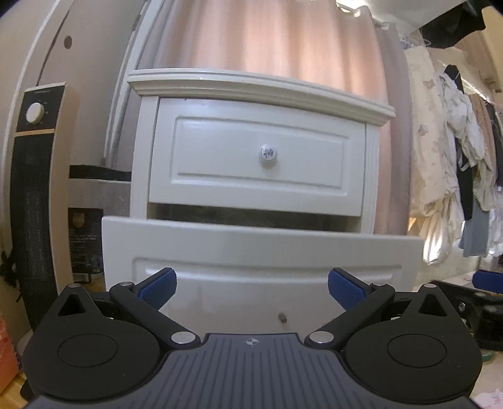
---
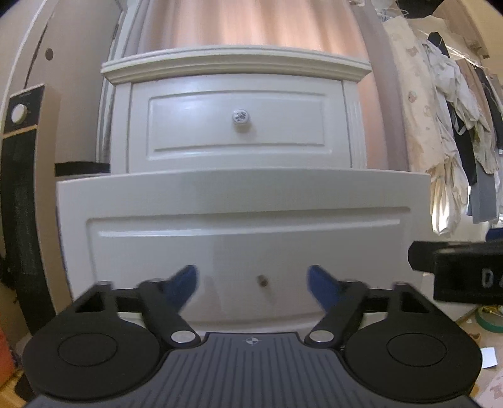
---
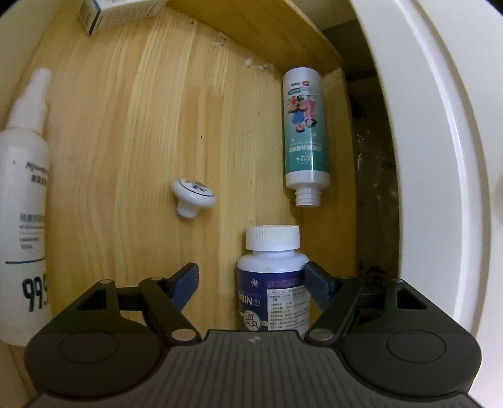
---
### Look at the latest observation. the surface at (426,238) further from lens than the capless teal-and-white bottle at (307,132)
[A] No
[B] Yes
A

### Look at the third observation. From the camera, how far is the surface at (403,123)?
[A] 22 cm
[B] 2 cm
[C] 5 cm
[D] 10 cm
D

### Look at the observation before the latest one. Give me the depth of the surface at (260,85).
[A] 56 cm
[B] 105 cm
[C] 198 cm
A

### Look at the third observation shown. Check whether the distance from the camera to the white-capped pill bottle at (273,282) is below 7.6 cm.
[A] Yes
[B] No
B

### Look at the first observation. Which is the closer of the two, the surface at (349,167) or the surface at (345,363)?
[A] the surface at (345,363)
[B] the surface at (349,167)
A

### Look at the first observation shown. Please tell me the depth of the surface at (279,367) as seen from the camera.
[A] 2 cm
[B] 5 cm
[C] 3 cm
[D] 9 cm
B

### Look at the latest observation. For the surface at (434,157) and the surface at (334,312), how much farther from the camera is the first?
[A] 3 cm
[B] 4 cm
A

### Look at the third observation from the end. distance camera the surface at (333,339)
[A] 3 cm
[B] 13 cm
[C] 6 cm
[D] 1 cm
C

